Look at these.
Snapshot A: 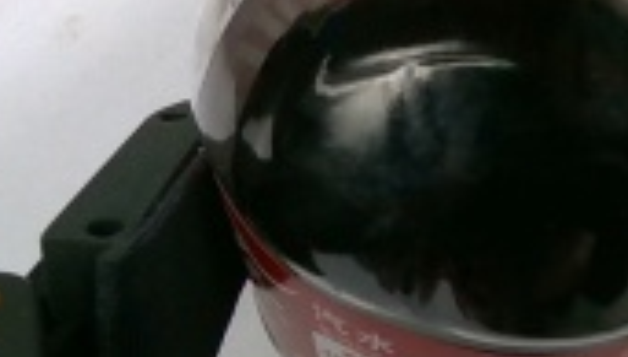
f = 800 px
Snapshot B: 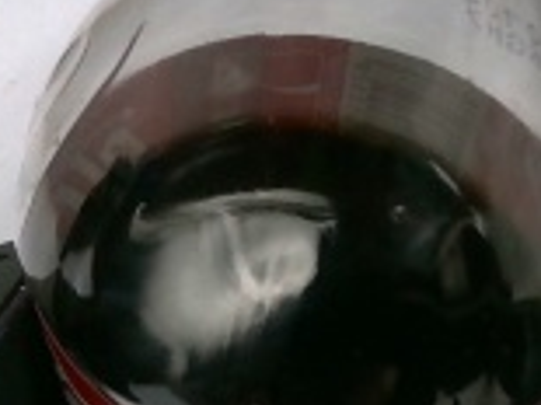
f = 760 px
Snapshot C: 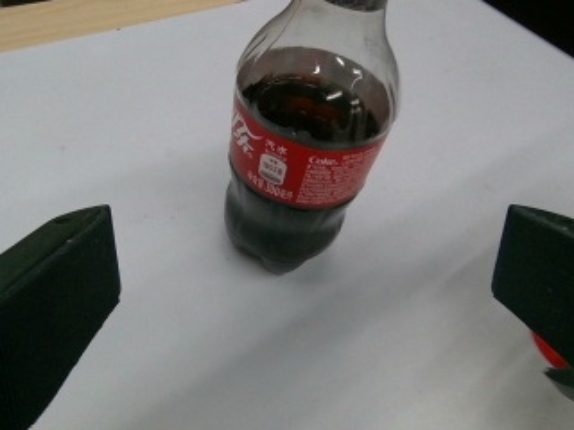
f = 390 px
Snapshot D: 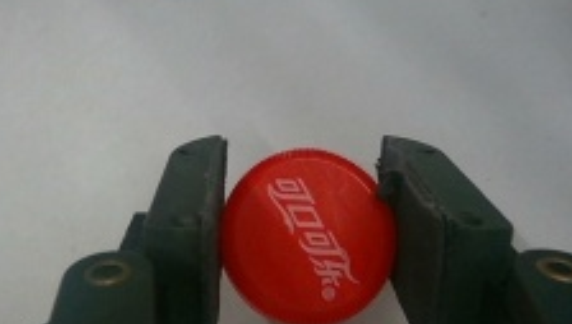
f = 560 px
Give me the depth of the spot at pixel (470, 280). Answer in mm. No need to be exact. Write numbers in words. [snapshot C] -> two hundred twenty-seven millimetres
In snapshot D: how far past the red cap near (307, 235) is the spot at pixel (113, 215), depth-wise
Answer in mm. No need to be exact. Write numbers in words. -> thirty-seven millimetres
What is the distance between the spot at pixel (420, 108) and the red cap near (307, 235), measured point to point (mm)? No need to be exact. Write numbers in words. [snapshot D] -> fifty-two millimetres
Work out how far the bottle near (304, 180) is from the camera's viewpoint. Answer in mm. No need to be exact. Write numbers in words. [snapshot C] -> one hundred forty-four millimetres
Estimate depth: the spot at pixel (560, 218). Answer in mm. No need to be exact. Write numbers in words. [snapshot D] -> one hundred fifteen millimetres
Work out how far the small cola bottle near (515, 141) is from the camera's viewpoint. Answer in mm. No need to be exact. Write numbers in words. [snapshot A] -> sixty-seven millimetres
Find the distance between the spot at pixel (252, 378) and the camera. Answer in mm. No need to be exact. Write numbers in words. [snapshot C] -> one hundred seventy-six millimetres
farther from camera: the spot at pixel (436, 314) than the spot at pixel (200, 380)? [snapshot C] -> yes
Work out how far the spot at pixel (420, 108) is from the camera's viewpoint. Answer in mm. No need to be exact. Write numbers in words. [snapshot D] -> one hundred twenty-five millimetres
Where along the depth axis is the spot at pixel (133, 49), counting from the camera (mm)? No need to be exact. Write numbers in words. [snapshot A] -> two hundred sixty-four millimetres
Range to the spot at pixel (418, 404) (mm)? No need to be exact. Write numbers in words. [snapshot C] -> one hundred eighty-two millimetres
